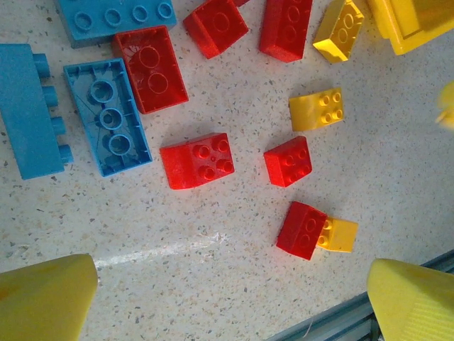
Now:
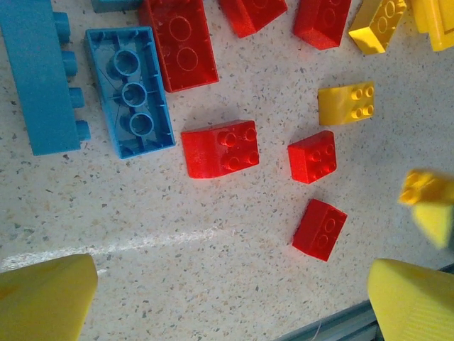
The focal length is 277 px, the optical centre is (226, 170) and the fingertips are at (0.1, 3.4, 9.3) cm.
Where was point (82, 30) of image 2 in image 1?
[61, 65]
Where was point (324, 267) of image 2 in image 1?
[311, 265]
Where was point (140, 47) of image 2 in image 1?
[116, 74]
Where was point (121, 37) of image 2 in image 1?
[97, 68]
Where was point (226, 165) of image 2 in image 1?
[203, 175]
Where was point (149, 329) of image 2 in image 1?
[143, 334]
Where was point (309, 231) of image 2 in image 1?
[291, 232]
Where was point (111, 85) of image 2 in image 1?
[91, 111]
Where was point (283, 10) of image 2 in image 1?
[245, 31]
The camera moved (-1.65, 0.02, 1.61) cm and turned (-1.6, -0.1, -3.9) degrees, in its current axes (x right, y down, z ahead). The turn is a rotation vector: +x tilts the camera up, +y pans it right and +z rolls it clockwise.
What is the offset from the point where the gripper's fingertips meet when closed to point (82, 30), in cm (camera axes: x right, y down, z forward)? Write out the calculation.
In image 1: (61, 65)
Lens distortion: small
Corrected for the turn = (61, 65) rotated by (1.6, 0.1, 3.9) degrees = (68, 45)
Shift in y = 45 - 30 = 15 px
Pixels from centre = 45 - 170 = -125 px
Depth = (focal length · move down - pixels from centre · move ahead) / shift = (277 · 0.02 - (-125) · 1.61) / 15 = (5.54 - (-201.25)) / 15 = 206.79 / 15 = 13.8 cm
Right of the camera ≈ -7.3 cm
Down from the camera ≈ -7.1 cm
From the fingertips = (right, down, depth) - fingertips = (-7.3, -7.1, 13.8) - (0.1, 3.4, 9.3) = (-7.4, -10.5, 4.5) cm
Is that point where the fingertips would close? no
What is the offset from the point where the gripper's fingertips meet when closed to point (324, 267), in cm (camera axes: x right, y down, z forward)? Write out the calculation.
In image 1: (311, 265)
Lens distortion: small
Corrected for the turn = (311, 265) rotated by (1.6, 0.1, 3.9) degrees = (304, 262)
Shift in x = 304 - 324 = -20 px
Pixels from centre = 304 - 226 = 78 px
Depth = (focal length · move right - pixels from centre · move ahead) / shift = (277 · (-1.65) - 78 · 1.61) / (-20) = (-457.05 - 125.58) / (-20) = -582.63 / (-20) = 29.1 cm
Right of the camera = (x - centre x) · depth / focal length = (324 - 226) · 29.1 / 277 = 10.3 cm
Down from the camera = (y - centre y) · depth / focal length = (267 - 170) · 29.1 / 277 = 10.2 cm
From the fingertips = (right, down, depth) - fingertips = (10.3, 10.2, 29.1) - (0.1, 3.4, 9.3) = (10.2, 6.8, 19.8) cm
Is that point where the fingertips would close? no
